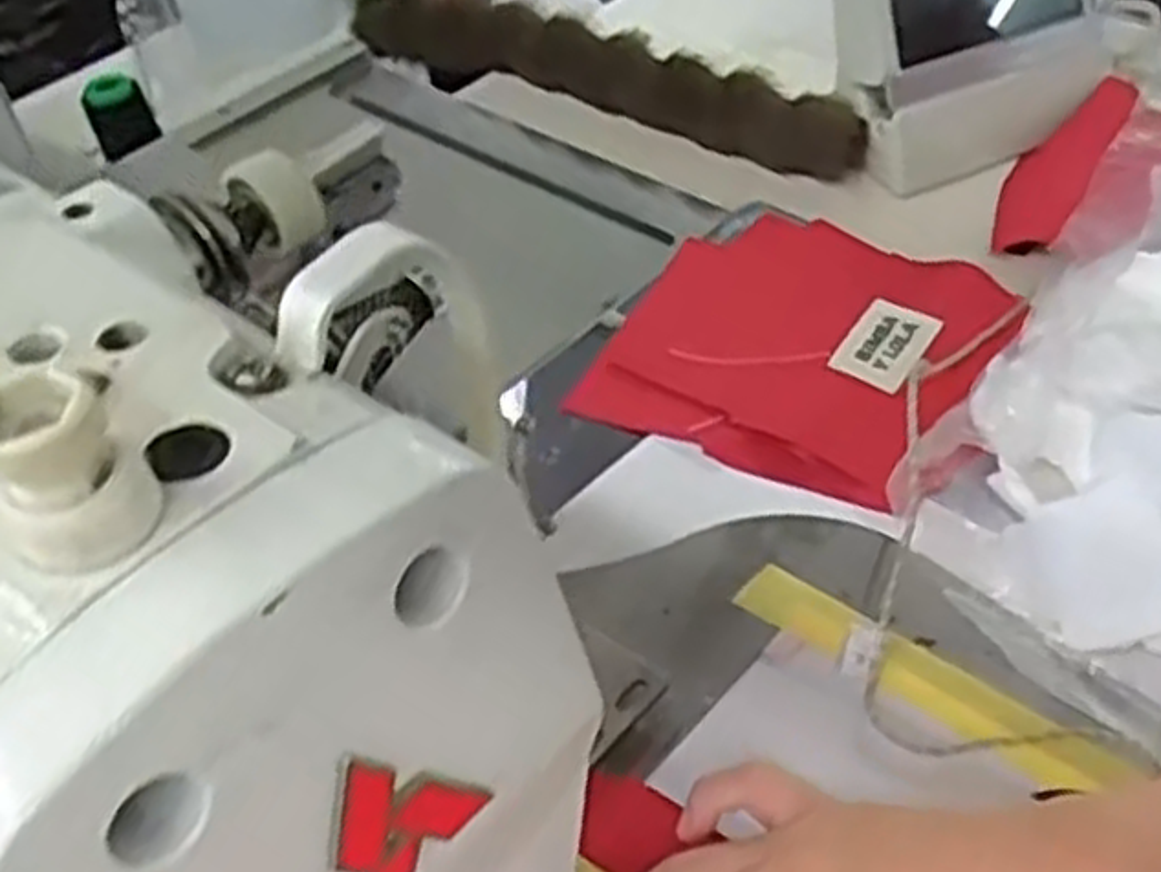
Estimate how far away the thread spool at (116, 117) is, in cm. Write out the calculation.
Edges: (100, 74), (136, 151)
Real size: about 5.4 cm
Size in pixels = sqrt((136 - 100)^2 + (151 - 74)^2) = 85 px
Focal length: about 1260 px
Distance from the camera = focal length * real size / size in pixels = 1260 * 5.4 / 85 = 80.0 cm
